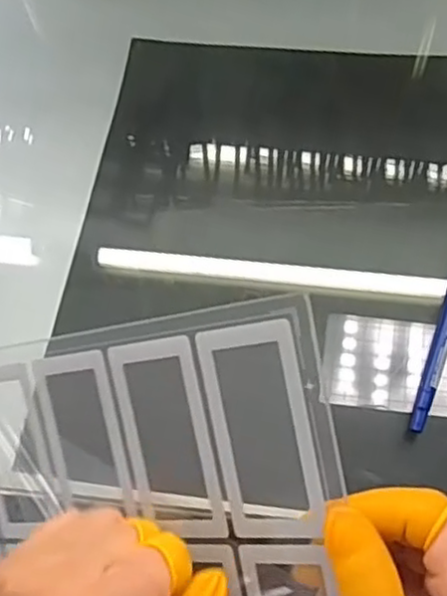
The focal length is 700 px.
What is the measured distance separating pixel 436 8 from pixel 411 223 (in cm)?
19.6

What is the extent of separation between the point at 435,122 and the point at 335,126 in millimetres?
107

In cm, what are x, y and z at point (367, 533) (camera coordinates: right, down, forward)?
(4.9, 8.0, 22.7)

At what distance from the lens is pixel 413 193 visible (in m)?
0.719

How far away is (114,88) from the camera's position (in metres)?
0.736

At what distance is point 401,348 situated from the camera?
2733mm

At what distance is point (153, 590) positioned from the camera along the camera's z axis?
236mm

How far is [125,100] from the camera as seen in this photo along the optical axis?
75.5 centimetres

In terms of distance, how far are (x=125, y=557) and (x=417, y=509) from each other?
0.106m

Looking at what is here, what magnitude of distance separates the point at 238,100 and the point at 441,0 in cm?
23.3

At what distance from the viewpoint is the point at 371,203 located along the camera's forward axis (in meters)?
0.713

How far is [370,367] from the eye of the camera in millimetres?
2756

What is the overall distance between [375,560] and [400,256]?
1.713 feet

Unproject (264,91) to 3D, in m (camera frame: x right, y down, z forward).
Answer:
(0.047, -0.223, 0.779)

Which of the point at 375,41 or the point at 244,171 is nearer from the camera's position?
the point at 375,41

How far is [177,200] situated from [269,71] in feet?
0.585

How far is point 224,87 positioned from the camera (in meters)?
0.778

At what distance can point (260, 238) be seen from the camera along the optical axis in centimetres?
73.9

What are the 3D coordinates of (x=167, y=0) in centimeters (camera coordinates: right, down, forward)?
(-5.3, -29.2, 72.4)
